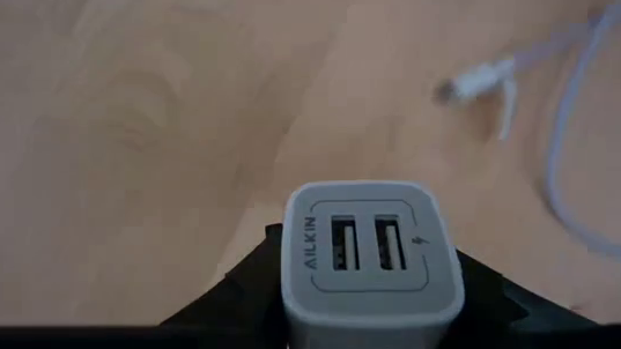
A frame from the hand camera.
- est. distance the surface at column 153, row 205 to the white two-port adapter seen at column 370, row 261 (centimetres): 12
- the surface at column 503, row 95 ↔ the surface at column 153, row 199 distance (centimetres): 18
- direct distance the surface at column 88, row 178–the surface at column 619, row 68 (centimetres): 27
